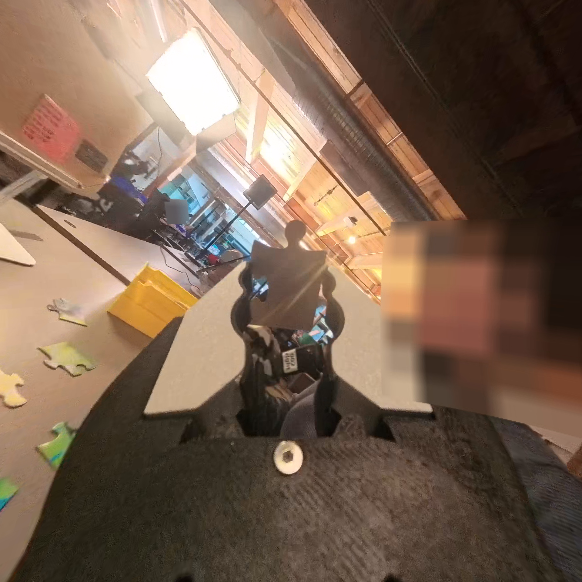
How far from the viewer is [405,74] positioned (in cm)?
204.1

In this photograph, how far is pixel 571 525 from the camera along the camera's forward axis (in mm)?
224

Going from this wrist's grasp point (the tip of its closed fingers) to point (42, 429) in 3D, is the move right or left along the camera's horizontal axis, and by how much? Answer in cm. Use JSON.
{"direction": "left", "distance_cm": 25.0}

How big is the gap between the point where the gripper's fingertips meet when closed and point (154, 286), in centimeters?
49.6

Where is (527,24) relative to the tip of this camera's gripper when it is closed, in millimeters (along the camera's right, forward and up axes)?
(1507, 1403, 1681)

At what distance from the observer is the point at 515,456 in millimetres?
290

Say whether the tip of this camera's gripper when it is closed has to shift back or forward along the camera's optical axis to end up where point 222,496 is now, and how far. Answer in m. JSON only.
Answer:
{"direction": "back", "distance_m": 0.108}

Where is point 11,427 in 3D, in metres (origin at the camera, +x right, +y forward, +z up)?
(-0.260, 0.227, -0.127)

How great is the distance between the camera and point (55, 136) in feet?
1.402

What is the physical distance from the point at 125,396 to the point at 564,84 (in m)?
2.855

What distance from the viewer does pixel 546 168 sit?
2.104 meters

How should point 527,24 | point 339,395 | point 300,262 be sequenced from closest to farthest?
point 339,395 → point 300,262 → point 527,24

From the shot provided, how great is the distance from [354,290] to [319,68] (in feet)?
9.502

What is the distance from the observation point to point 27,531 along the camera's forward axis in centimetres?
18.2

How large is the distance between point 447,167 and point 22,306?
2919 mm

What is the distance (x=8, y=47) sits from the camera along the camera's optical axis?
32.7 centimetres

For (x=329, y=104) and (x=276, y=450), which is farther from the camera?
(x=329, y=104)

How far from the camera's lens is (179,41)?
68.8 centimetres

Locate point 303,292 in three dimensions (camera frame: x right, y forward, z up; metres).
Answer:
(0.007, 0.136, -0.001)

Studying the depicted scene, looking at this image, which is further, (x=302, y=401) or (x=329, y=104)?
(x=329, y=104)

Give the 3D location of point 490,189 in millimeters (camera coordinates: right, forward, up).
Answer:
(1895, 2322, 964)

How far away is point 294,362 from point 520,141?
9.086ft

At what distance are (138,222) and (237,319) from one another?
2.479 m

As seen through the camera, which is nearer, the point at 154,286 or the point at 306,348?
the point at 306,348

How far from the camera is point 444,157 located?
7.381ft

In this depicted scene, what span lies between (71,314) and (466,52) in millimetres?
2906

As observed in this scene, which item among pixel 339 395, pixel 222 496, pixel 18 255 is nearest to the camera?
pixel 222 496
